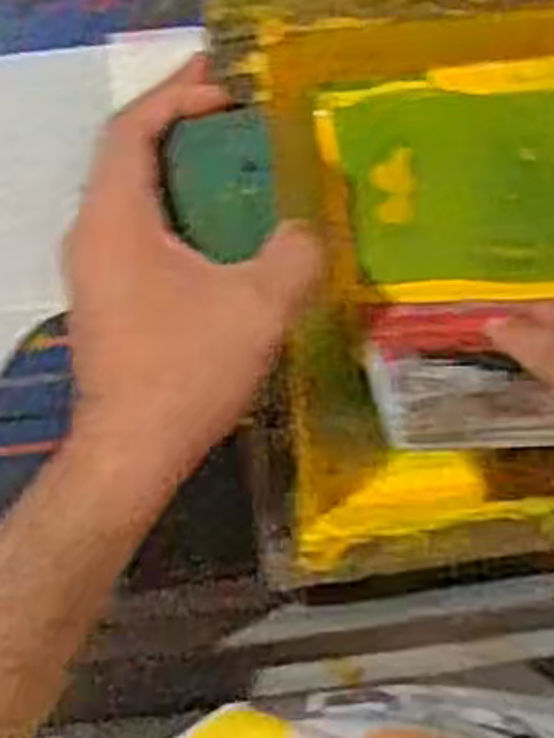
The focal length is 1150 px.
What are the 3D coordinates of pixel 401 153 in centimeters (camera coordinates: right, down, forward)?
(5.7, -9.9, 52.1)

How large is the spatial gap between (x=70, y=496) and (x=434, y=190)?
22.6 cm

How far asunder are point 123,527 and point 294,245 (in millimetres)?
131

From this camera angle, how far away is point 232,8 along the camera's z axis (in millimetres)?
461

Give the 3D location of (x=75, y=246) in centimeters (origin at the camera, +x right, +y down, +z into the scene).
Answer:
(-7.8, -4.7, 44.1)

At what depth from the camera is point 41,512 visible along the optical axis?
0.408 metres

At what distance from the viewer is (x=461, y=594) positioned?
53.6 cm

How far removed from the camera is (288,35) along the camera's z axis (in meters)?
0.462

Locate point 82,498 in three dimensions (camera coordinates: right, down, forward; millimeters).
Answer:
(-68, 45, 409)

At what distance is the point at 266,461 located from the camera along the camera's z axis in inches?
19.46

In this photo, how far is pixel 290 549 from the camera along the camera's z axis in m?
0.494

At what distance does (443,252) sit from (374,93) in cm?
8.0

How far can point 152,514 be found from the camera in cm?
43.2

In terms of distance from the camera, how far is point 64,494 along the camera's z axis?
41.0 centimetres

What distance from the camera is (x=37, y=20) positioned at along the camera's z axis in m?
0.499
